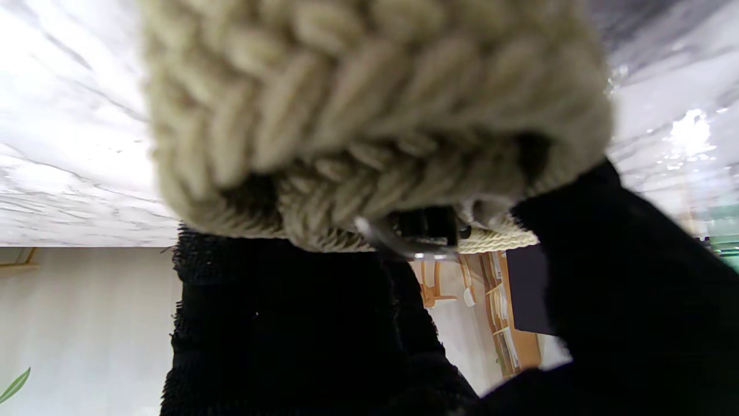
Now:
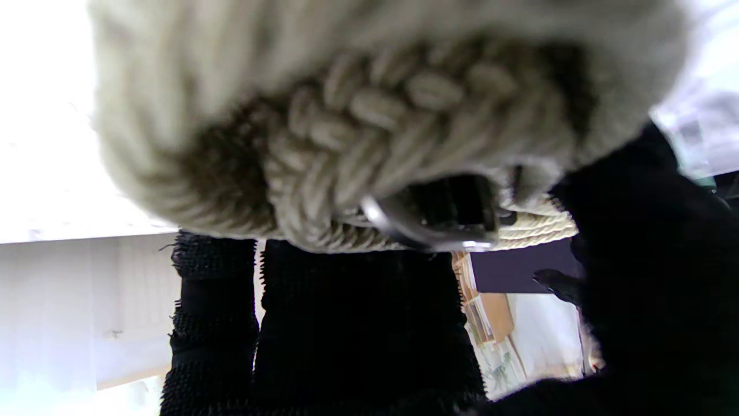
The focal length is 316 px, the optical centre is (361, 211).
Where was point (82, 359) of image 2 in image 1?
[160, 351]
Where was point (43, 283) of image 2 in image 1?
[133, 282]
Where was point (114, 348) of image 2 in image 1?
hidden
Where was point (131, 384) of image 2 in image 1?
hidden
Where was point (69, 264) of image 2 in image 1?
[155, 267]
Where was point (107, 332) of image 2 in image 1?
hidden
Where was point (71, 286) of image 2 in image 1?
[156, 286]
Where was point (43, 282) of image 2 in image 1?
[134, 281]
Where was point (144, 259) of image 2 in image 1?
hidden
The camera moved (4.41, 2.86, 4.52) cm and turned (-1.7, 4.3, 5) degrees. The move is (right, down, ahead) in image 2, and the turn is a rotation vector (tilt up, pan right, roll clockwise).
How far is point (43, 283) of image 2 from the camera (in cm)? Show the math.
Match in image 1: (133, 282)
Lens distortion: too large to triangulate
Depth ≈ 38.5 cm
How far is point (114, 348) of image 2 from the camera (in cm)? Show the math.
Match in image 1: hidden, so can't triangulate
Depth ≈ 39.6 cm
